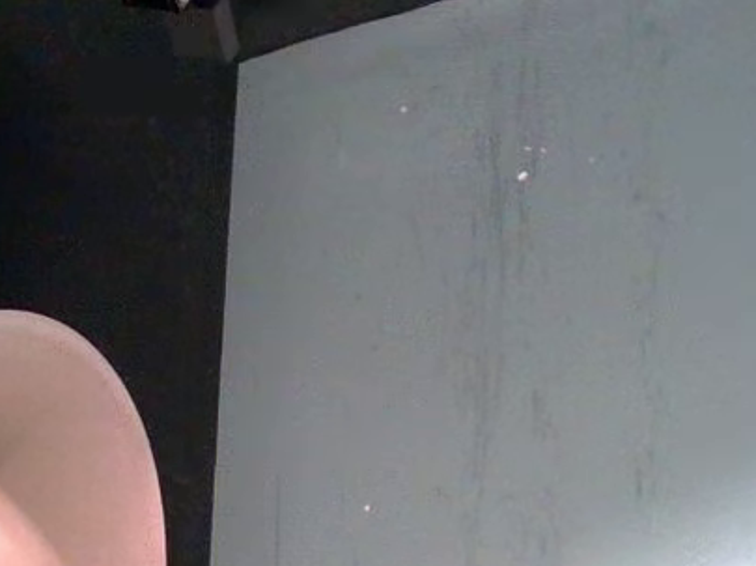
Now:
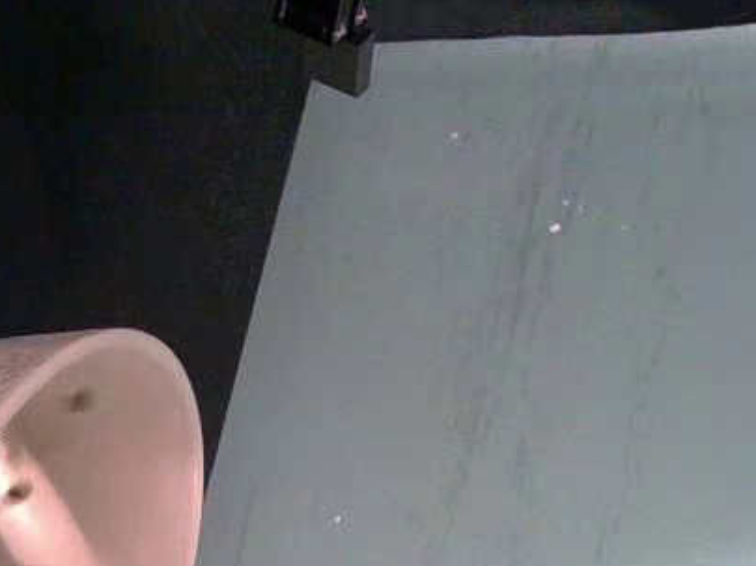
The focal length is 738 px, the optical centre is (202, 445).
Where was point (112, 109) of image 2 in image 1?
[18, 135]
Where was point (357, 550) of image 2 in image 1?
[392, 535]
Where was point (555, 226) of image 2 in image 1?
[522, 174]
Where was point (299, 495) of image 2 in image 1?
[324, 493]
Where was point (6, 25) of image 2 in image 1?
out of view
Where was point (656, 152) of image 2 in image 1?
[607, 79]
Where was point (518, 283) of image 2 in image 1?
[497, 237]
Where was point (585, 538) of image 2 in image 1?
[621, 477]
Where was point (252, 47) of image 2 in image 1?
[162, 58]
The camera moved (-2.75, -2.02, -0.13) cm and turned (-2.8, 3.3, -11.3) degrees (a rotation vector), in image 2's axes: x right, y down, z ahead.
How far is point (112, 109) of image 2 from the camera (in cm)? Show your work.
In image 1: (18, 135)
Lens distortion: small
Without the rotation = (18, 135) rotated by (2.8, -3.3, 11.3) degrees = (38, 51)
Parallax in x = 38 - 112 = -74 px
Pixels from centre = 38 - 202 = -164 px
Depth = (focal length · move right - pixels from centre · move ahead) / parallax = (738 · (-2.75) - (-164) · (-0.13)) / (-74) = (-2029.5 - 21.32) / (-74) = -2050.82 / (-74) = 27.7 cm
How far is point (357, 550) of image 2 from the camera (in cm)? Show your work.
In image 1: (392, 535)
Lens distortion: small
Without the rotation = (392, 535) rotated by (2.8, -3.3, 11.3) degrees = (329, 529)
Parallax in x = 329 - 357 = -28 px
Pixels from centre = 329 - 202 = 127 px
Depth = (focal length · move right - pixels from centre · move ahead) / parallax = (738 · (-2.75) - 127 · (-0.13)) / (-28) = (-2029.5 - (-16.51)) / (-28) = -2012.99 / (-28) = 71.9 cm
